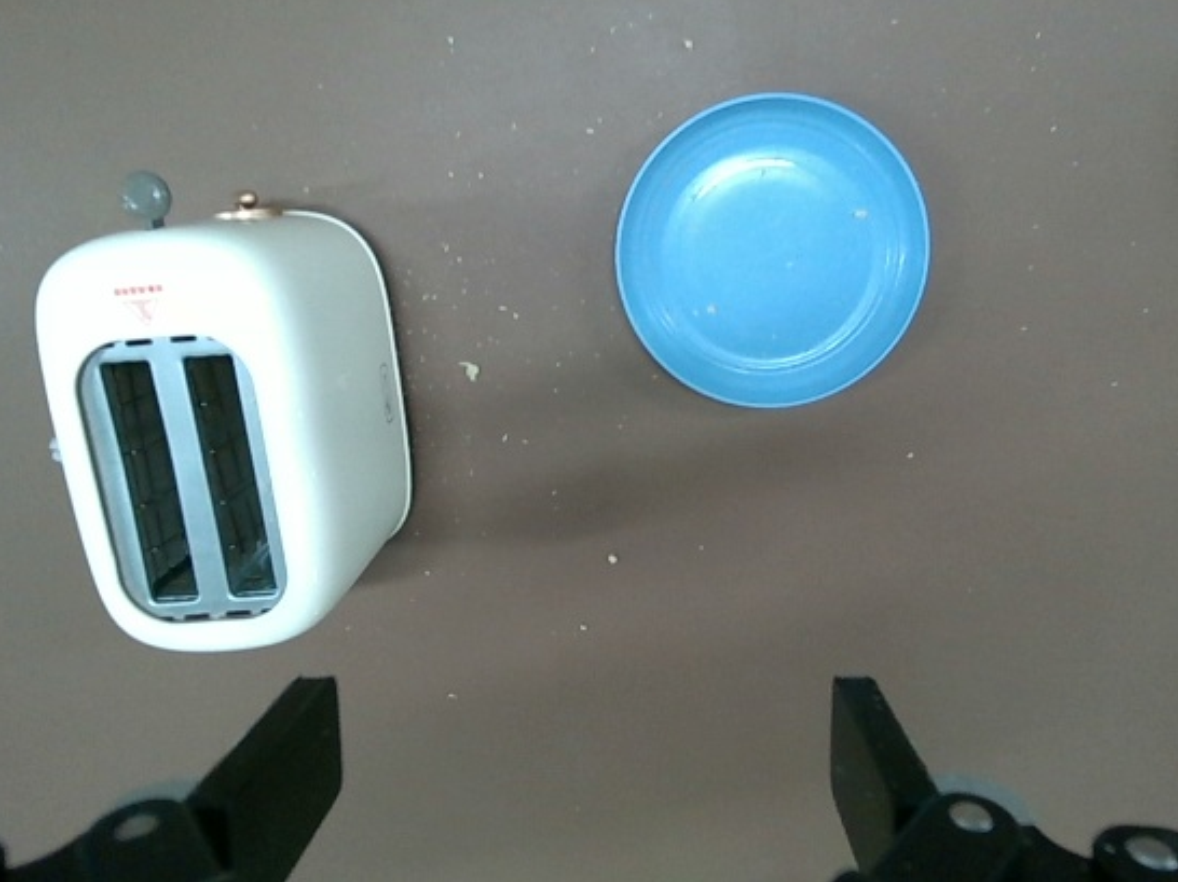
### Would a gripper entering from the right border of the photo reach the toaster sooner than one entering from the left border?
no

### Would a small pan to the right move the toaster closer to the edge of the picture?
yes

